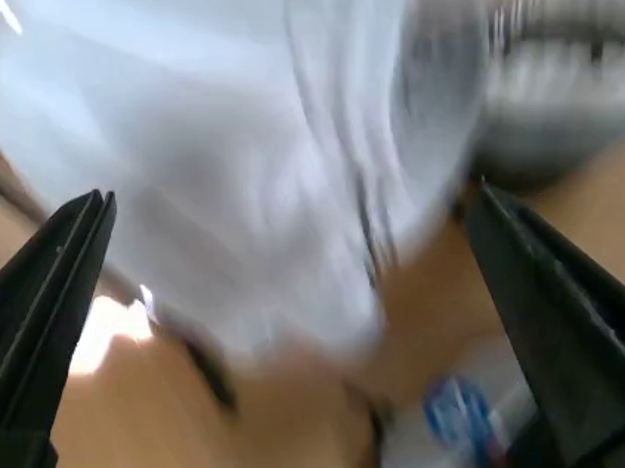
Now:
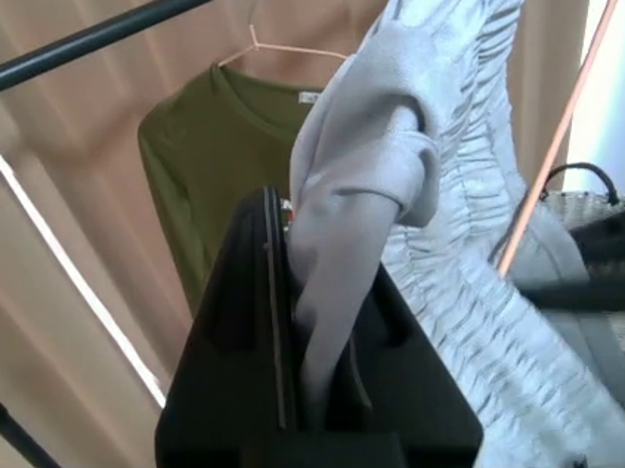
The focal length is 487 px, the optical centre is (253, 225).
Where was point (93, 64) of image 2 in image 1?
out of view
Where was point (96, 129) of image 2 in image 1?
out of view
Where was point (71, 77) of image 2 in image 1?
out of view
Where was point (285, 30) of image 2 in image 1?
out of view
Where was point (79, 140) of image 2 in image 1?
out of view
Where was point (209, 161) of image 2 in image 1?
out of view
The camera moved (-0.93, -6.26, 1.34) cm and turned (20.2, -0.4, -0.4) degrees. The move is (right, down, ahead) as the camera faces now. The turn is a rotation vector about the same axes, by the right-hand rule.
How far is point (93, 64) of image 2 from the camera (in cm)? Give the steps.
Same point in image 1: out of view, so can't triangulate
Depth by eye: about 64.4 cm
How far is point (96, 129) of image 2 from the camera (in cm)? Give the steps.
Same point in image 1: out of view, so can't triangulate
Depth by eye: about 70.4 cm
